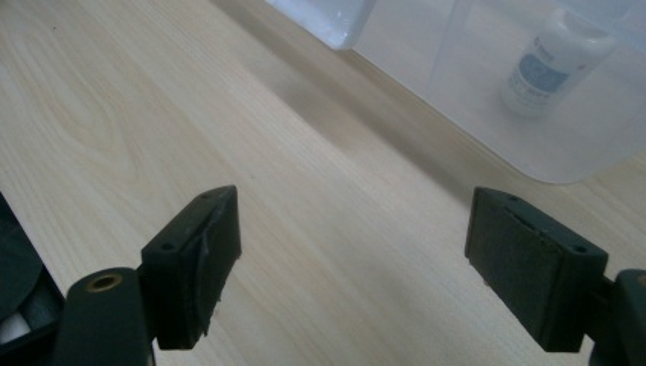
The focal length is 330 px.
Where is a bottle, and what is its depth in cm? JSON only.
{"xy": [556, 63], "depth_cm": 14.7}
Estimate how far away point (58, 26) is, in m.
0.24
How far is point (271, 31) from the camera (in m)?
0.22
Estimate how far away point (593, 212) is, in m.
0.17
